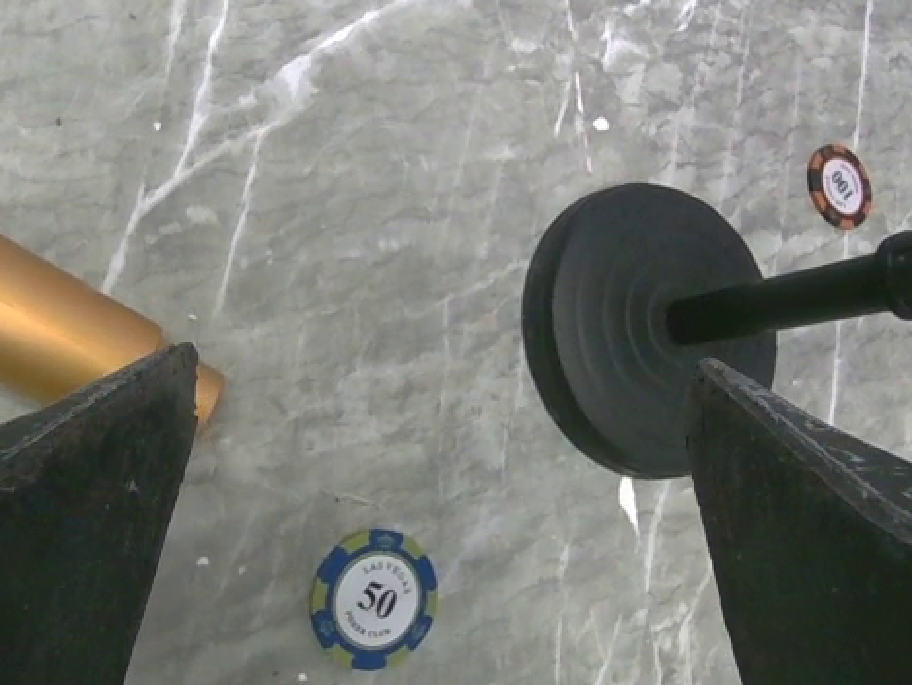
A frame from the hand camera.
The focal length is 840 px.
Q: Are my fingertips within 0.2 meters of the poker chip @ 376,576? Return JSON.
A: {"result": true}
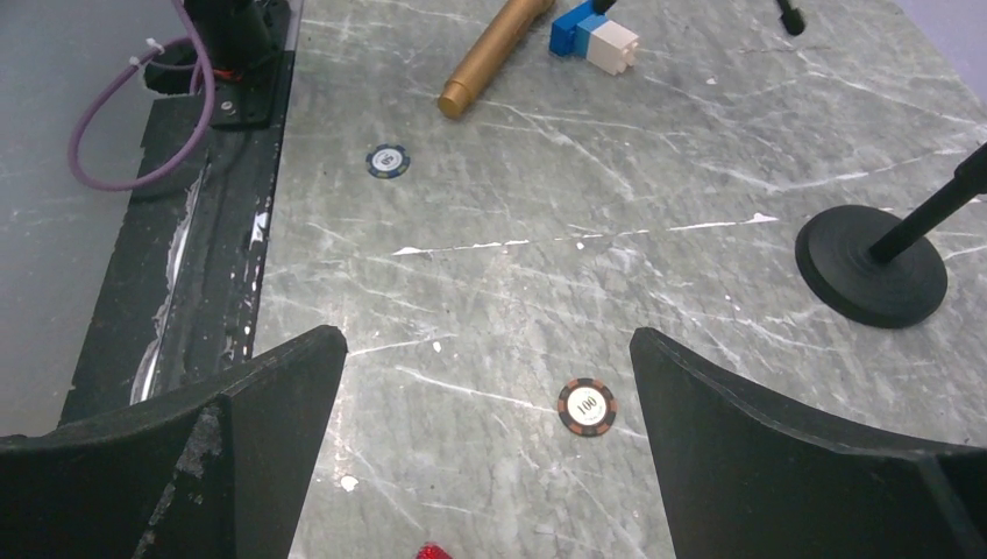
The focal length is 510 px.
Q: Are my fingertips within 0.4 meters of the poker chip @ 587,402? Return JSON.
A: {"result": true}
